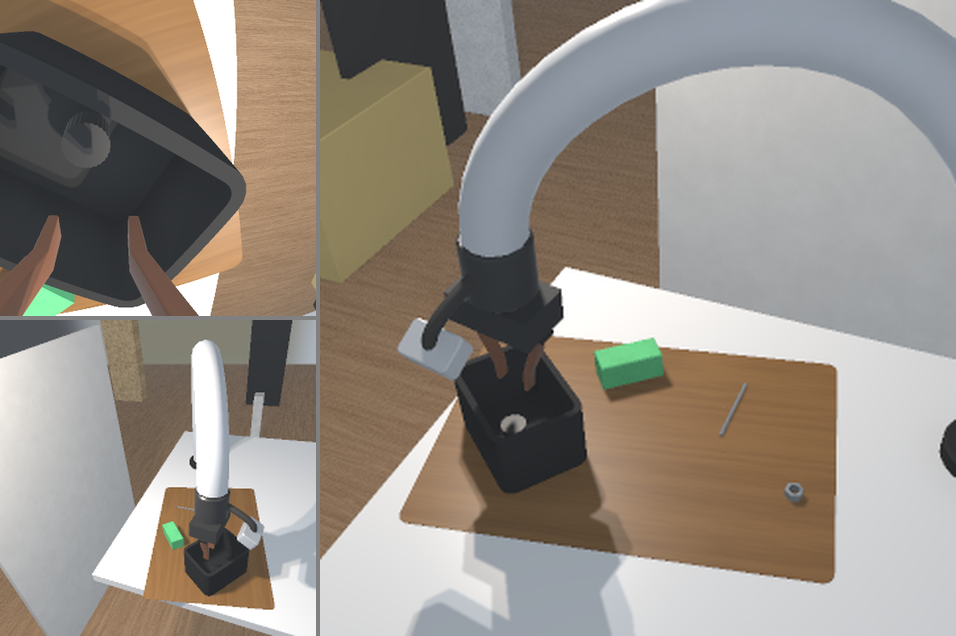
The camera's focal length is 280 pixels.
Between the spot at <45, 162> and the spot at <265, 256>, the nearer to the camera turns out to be the spot at <45, 162>.
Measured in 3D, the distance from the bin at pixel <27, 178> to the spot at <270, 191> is 122.4 cm.
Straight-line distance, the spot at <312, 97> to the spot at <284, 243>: 79.7 cm.
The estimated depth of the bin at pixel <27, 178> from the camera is 17.2 cm.
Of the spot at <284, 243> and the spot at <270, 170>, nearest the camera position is the spot at <270, 170>.
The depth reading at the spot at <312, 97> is 105.9 cm.
